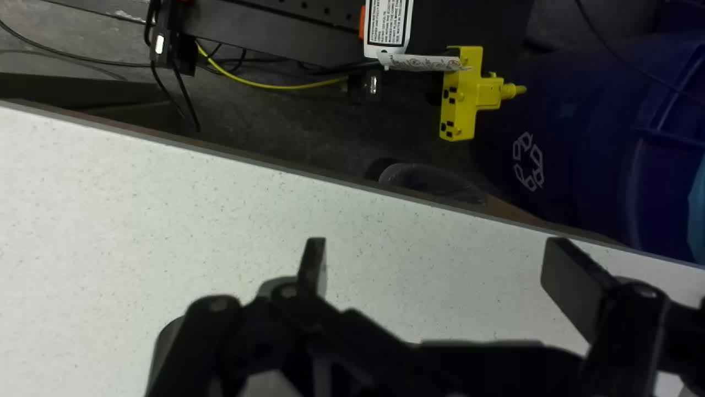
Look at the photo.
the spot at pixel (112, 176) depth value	342 mm.
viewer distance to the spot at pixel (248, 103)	1127 mm.
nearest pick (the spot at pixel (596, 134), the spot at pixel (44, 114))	The spot at pixel (44, 114).
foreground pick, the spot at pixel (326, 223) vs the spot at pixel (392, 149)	The spot at pixel (326, 223).
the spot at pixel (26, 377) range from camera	374 mm.
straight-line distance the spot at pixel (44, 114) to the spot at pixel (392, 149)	975 mm.
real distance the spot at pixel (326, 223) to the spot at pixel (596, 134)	577 mm.
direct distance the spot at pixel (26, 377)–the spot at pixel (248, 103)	868 mm.
